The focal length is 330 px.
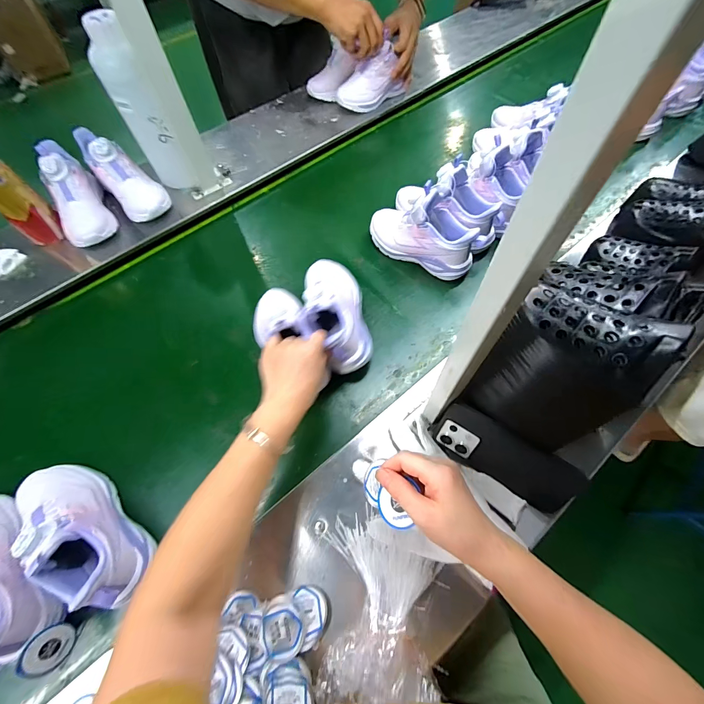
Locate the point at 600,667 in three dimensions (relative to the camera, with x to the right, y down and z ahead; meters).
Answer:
(0.199, 0.253, 0.262)

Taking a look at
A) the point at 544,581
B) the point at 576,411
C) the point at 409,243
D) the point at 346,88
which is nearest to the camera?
the point at 544,581

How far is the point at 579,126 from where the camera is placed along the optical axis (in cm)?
11.9

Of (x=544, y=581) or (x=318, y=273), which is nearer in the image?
(x=544, y=581)

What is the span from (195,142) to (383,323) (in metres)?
0.501

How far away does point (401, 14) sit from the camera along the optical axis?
720mm

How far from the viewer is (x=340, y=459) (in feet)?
1.448

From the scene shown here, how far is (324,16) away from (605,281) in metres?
0.739

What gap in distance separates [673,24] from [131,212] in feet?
2.545

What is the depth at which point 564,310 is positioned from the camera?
312mm

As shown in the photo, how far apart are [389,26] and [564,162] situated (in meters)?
0.891

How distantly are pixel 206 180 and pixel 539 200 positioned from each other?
72.0 cm

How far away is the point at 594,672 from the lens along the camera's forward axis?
0.859 ft

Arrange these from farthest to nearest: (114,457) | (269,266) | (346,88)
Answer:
(346,88)
(269,266)
(114,457)

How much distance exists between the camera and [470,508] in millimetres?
287

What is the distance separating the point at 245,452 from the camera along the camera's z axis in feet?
1.122

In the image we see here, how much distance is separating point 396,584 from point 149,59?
0.795m

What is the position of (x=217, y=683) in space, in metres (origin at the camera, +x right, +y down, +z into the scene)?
(-0.135, 0.333, 0.329)

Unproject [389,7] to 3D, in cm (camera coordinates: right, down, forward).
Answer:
(9.3, -85.2, 81.1)

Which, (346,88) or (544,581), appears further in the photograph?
(346,88)

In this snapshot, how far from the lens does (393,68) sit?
0.763 m

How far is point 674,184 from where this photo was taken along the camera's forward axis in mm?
529

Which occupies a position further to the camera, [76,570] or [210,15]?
[210,15]
